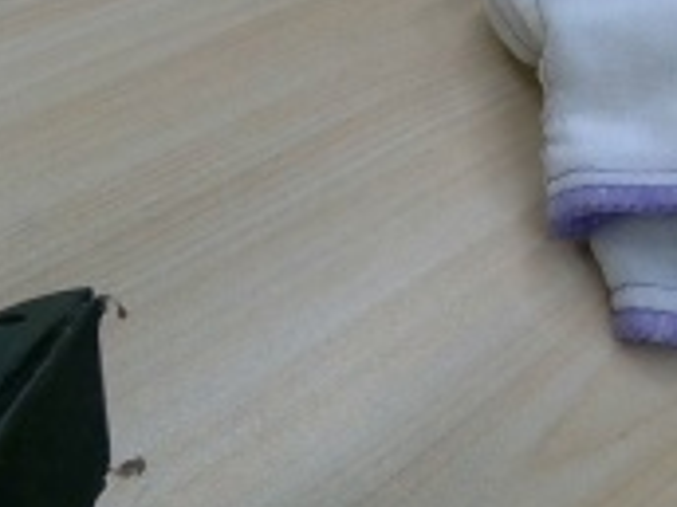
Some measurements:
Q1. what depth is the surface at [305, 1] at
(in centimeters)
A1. roughly 21.9 cm

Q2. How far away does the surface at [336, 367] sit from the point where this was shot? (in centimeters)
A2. roughly 15.8 cm

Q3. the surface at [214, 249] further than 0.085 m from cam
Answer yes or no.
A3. yes

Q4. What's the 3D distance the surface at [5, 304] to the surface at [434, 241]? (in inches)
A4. roughly 3.3 in

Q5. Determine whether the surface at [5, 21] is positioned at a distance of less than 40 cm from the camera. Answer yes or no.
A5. yes

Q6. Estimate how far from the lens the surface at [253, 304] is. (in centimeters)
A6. roughly 16.3 cm

